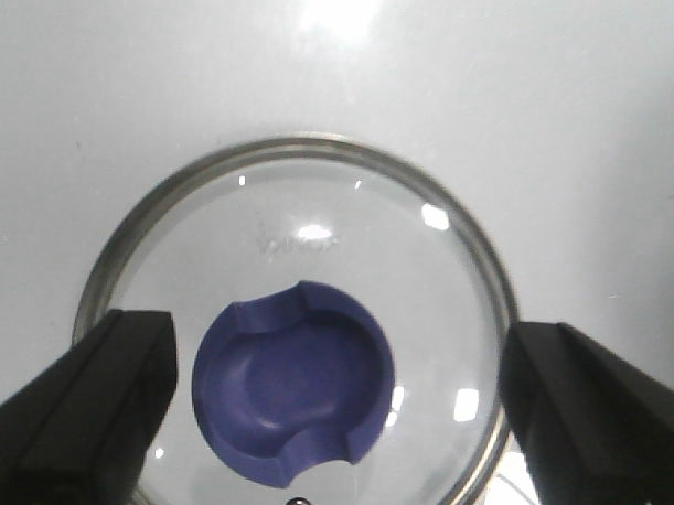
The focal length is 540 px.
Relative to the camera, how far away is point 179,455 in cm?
21.7

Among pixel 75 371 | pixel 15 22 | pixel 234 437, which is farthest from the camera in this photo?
pixel 15 22

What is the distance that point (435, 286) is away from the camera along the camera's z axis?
22.1 cm

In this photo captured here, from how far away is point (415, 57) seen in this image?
0.223 meters

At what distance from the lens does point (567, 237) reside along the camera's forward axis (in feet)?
0.731

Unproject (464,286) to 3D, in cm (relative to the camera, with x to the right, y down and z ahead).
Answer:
(5.2, 1.4, 22.0)

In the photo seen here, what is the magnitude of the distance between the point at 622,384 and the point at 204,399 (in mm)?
116

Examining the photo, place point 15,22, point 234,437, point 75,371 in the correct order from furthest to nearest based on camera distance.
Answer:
point 15,22 > point 234,437 > point 75,371

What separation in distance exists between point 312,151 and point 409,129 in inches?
1.63

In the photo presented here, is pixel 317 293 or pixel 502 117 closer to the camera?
pixel 317 293

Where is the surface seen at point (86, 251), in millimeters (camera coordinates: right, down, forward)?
(-100, 0, 218)

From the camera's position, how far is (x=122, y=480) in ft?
0.267

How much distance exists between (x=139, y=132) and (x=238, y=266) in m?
0.068

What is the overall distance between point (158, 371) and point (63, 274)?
145 millimetres

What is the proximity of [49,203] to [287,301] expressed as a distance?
11.7 centimetres

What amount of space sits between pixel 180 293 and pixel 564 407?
167mm

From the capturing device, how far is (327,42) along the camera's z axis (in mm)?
222

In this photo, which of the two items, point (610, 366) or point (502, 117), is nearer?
point (610, 366)

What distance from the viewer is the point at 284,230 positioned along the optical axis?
0.723 ft

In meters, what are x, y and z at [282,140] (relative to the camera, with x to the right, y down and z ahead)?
(-0.022, -0.046, 0.221)

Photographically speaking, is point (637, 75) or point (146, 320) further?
point (637, 75)

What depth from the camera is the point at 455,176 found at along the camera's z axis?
223 millimetres

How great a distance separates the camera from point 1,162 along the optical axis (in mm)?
218
